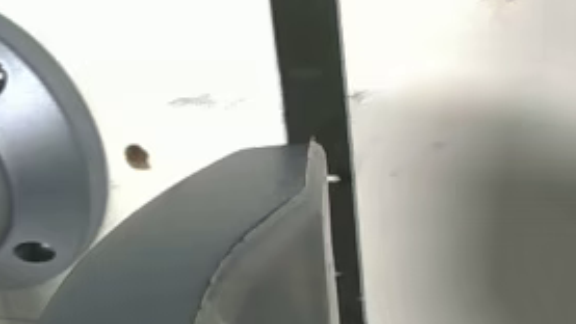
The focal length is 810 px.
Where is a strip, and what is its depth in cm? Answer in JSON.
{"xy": [304, 59], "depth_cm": 23.0}
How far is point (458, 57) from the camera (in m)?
0.22
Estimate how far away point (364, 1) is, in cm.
21.7
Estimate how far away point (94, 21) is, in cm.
24.3
